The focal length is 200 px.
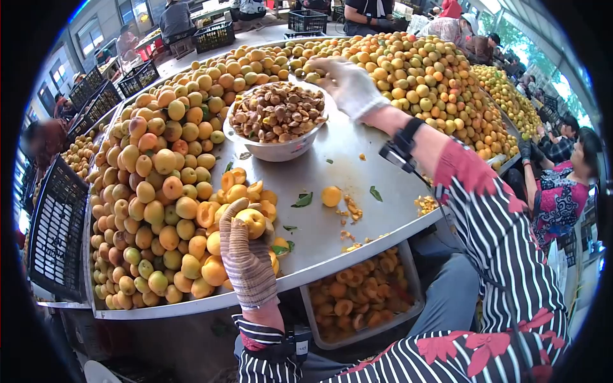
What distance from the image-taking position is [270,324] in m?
0.240

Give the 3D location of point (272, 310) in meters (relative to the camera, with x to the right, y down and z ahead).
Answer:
(-0.060, 0.174, 0.263)

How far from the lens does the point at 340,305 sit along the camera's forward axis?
1.626ft

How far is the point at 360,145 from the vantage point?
562mm

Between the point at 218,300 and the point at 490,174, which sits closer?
the point at 490,174

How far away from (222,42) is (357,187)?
8.066 feet

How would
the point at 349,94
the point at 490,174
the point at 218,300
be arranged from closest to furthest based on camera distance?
1. the point at 490,174
2. the point at 349,94
3. the point at 218,300

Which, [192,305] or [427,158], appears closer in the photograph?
[427,158]

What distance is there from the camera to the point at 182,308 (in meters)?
0.286

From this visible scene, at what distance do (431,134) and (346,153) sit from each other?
32.2cm

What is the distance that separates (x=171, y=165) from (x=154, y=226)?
0.145 meters

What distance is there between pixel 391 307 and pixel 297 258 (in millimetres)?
355

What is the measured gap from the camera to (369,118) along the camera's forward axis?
278 mm

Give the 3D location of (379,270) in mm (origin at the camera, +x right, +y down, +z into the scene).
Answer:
(209, 224, 553)

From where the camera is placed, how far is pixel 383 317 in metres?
0.491

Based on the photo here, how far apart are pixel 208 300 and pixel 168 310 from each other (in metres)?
0.108

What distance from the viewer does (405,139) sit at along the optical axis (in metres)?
0.257

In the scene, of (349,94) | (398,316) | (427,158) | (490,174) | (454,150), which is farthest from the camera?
(398,316)

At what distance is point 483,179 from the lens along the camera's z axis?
17.7cm

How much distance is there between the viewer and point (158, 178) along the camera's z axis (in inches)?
13.30

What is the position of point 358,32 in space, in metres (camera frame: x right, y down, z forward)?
(0.340, -1.202, 1.014)

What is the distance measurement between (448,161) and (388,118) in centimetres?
11.1

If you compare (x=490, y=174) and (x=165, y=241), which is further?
(x=165, y=241)
